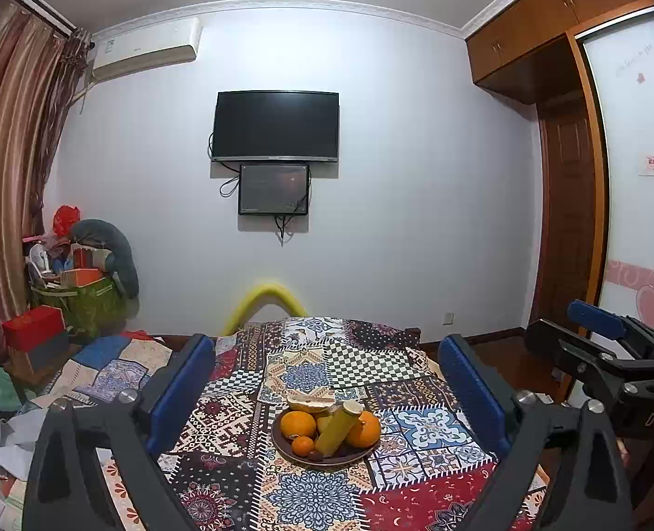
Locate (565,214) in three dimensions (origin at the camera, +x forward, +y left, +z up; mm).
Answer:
(1565, -1811, 367)

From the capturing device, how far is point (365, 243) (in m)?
1.74

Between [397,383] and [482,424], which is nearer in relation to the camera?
[482,424]

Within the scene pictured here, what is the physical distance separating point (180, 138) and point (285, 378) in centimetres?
153.3

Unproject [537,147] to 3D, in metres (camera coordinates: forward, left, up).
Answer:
(1.754, -1.769, 0.974)

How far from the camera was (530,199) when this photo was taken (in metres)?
1.87

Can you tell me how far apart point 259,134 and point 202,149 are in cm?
37.3

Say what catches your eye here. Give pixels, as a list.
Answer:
- tabletop (309, 509)

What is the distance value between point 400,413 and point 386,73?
6.237 ft

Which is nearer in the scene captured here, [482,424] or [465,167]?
[482,424]

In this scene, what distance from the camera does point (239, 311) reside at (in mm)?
1675

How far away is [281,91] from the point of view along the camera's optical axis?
142.7cm

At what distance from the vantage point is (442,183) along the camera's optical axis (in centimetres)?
173.7

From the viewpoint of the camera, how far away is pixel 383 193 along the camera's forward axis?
1694 mm

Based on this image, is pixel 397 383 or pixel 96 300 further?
pixel 96 300

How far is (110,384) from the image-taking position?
0.70m

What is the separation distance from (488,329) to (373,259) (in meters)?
1.22

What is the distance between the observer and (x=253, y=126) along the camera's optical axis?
1446mm
